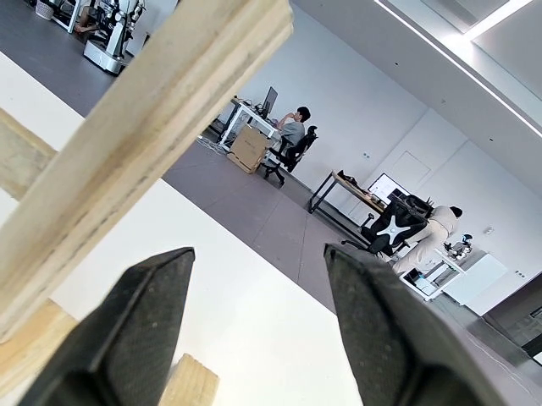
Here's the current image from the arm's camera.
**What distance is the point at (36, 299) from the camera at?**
It's 12.2 cm away.

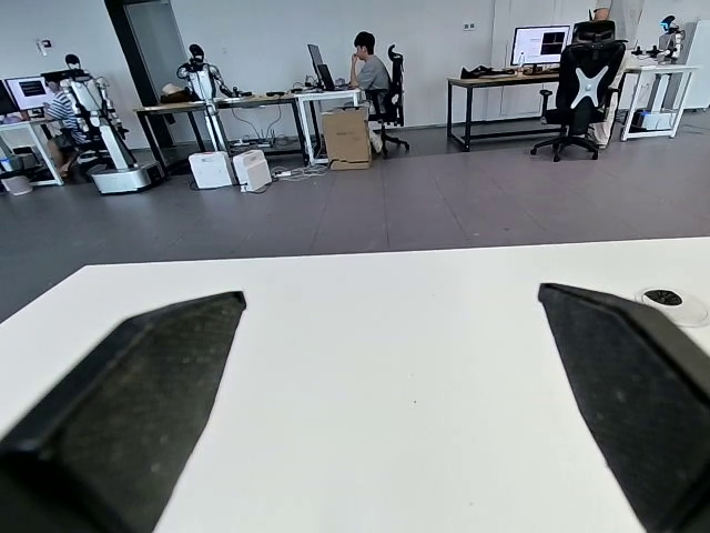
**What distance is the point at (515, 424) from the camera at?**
It's 25.6 cm away.

